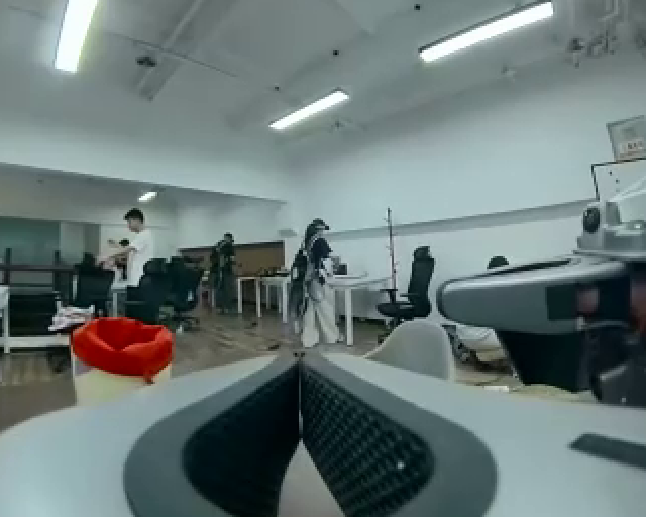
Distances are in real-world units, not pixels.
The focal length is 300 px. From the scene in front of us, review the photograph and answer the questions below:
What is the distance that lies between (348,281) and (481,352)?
1791 millimetres

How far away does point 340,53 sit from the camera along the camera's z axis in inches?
118.71

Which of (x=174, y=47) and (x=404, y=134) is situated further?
(x=404, y=134)

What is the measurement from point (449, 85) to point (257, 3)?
2.376 meters

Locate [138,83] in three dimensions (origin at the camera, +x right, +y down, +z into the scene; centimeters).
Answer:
(-243.9, -225.1, 315.4)

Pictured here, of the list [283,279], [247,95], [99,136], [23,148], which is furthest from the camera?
[283,279]

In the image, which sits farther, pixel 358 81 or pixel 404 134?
pixel 404 134

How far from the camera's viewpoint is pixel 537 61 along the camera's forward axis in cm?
277.7

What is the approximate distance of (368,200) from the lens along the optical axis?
174.42 inches

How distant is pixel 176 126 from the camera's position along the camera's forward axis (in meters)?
3.739

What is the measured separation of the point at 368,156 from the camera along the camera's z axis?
437.0cm

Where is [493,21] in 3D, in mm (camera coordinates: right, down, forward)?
(1418, -1796, 1817)

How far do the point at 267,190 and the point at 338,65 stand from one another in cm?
243.9

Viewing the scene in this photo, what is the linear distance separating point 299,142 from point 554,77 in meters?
3.996

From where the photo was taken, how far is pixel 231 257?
17.618 ft

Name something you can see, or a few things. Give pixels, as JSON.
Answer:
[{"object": "container", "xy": [120, 348]}]

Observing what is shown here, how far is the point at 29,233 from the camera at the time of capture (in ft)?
14.970

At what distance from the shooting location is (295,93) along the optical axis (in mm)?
3649
